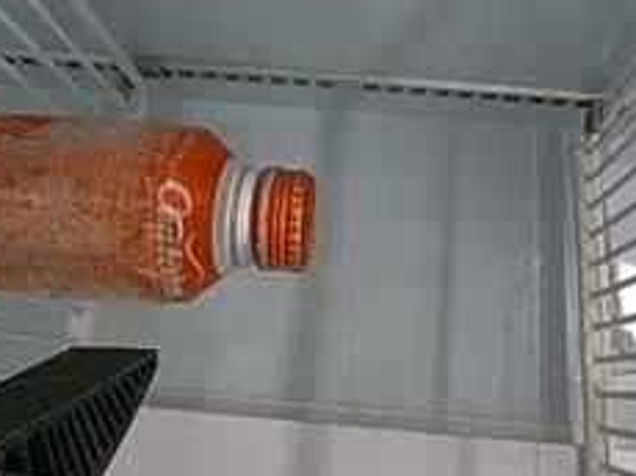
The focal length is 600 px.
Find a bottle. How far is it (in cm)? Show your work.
Pixel: (81, 208)
Opposite edges: (111, 301), (121, 121)
Apparent size = sqrt((121 - 111)**2 + (301 - 121)**2) = 180 px
Physical size ~ 6.2 cm
Depth = focal length * physical size / apparent size = 600 * 6.2 / 180 = 20.7 cm
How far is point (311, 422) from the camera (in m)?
0.323
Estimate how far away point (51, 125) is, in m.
0.210
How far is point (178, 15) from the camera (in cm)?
31.5
